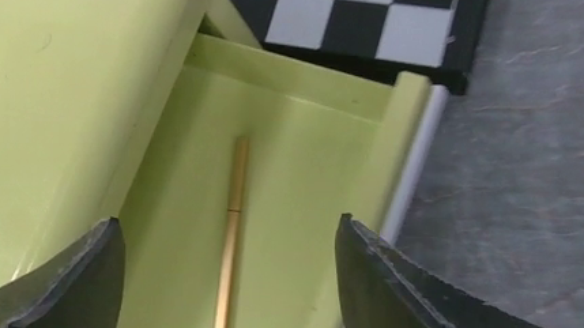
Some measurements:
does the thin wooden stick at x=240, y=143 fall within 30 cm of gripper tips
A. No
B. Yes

B. Yes

